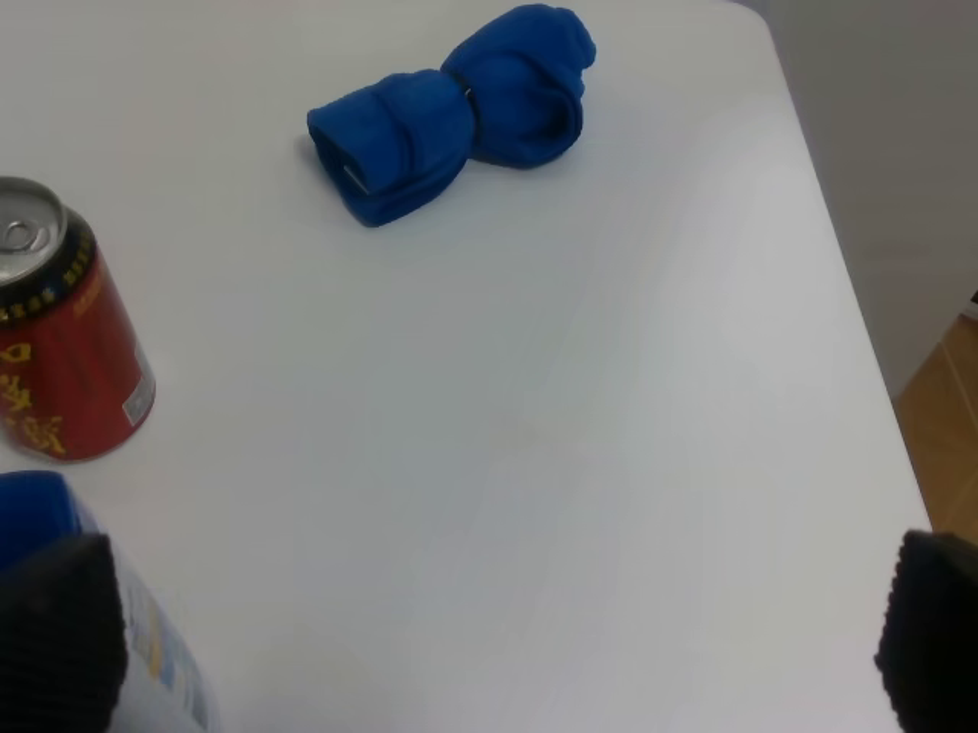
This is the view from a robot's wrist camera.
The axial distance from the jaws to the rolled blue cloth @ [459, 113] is 406 mm.
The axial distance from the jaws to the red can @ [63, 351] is 229 mm.
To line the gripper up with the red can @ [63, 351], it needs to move 163 mm left.
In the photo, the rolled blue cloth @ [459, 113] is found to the left of the gripper.
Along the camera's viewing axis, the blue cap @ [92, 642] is 109 mm out.
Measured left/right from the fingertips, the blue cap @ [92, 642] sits 51 mm left.
